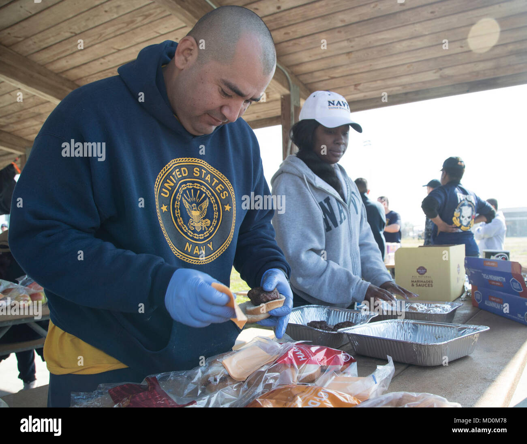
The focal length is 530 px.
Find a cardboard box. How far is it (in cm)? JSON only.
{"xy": [431, 271], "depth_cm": 218.9}
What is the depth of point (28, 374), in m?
2.871
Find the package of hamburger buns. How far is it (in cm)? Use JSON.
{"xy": [303, 397], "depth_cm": 94.2}
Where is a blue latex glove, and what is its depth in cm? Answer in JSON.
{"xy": [196, 299], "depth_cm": 104.6}
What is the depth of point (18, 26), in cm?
309.2
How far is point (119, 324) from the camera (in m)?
1.165
